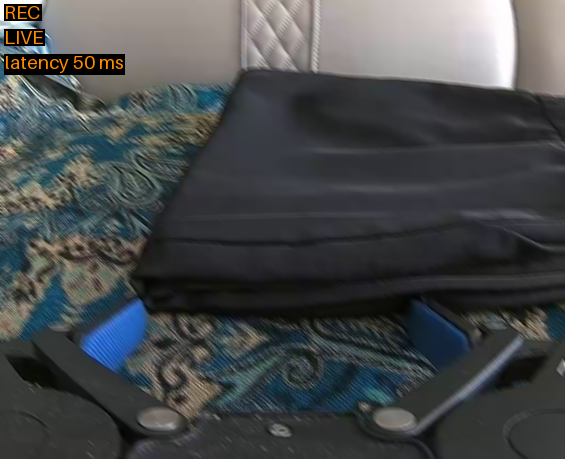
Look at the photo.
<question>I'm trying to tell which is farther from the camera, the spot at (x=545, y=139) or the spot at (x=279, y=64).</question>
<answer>the spot at (x=279, y=64)</answer>
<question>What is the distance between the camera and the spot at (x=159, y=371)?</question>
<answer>approx. 13.7 cm</answer>
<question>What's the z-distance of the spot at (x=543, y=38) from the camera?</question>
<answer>approx. 44.3 cm</answer>
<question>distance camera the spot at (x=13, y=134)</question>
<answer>approx. 37.1 cm</answer>
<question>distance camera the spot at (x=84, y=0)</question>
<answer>approx. 44.0 cm</answer>
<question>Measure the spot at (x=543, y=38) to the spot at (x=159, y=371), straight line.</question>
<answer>approx. 61.4 cm</answer>
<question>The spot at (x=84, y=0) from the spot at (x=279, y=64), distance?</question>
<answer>approx. 29.4 cm</answer>
